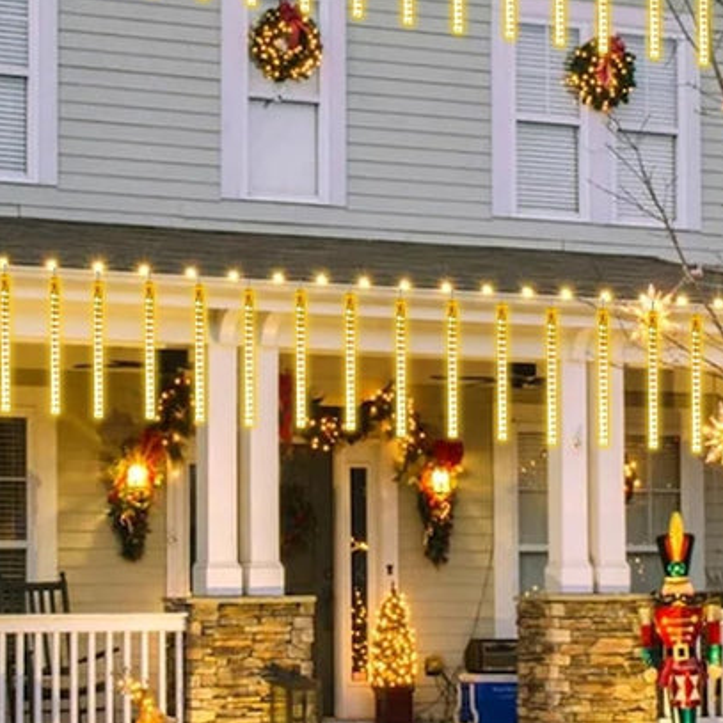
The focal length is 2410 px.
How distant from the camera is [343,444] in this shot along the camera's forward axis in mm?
17188

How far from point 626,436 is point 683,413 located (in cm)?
47

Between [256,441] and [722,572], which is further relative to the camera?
[722,572]

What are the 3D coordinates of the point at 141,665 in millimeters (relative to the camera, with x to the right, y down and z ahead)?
(-1374, 1892, 15142)

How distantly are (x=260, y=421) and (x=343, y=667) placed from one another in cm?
329

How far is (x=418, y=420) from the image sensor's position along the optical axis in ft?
56.9

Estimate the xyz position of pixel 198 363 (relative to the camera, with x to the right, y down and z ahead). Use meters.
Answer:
(-0.97, 0.01, 14.30)

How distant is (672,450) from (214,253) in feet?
16.1

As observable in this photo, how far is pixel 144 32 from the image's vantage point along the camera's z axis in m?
16.2

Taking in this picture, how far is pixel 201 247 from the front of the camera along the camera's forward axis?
1539 centimetres

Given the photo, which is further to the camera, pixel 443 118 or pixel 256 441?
pixel 443 118

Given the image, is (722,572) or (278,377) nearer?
(278,377)

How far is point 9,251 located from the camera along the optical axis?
1412 cm

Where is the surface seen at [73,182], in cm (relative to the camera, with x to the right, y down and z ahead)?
(-191, -119, 1593)

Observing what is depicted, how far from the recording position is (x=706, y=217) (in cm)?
1779

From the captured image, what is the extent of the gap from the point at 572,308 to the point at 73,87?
3.68m

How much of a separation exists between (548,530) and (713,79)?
3.63 m

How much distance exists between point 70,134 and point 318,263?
2022mm

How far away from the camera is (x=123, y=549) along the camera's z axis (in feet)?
53.9

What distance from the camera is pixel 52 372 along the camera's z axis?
13.8 meters

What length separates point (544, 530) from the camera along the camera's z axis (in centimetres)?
1807
